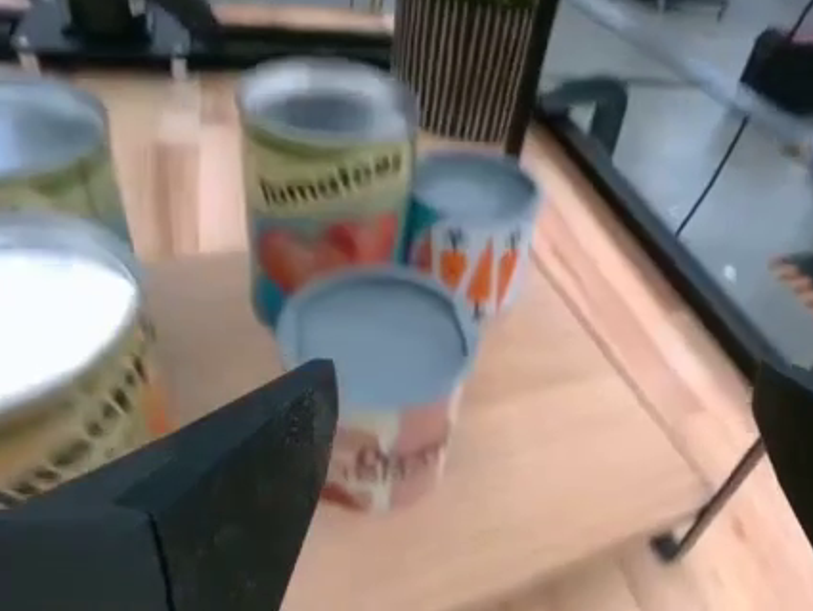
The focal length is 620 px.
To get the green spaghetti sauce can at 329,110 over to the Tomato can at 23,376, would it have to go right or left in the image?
Left
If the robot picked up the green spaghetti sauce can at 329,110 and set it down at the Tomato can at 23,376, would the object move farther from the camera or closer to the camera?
Closer
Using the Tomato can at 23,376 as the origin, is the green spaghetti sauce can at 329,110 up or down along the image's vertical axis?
Up
